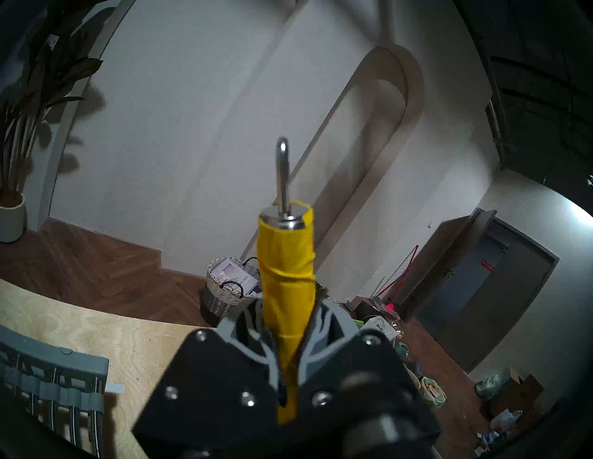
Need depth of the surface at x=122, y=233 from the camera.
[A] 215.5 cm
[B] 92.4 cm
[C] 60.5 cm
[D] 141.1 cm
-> [D]
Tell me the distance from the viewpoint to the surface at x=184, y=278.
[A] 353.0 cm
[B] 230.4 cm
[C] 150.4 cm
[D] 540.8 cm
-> [C]
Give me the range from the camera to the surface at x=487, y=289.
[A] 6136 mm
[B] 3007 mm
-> [B]
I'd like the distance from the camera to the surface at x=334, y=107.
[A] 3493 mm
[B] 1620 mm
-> [B]
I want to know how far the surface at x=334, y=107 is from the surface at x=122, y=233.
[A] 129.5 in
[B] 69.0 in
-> [B]
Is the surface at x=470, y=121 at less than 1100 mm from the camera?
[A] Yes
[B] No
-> [B]
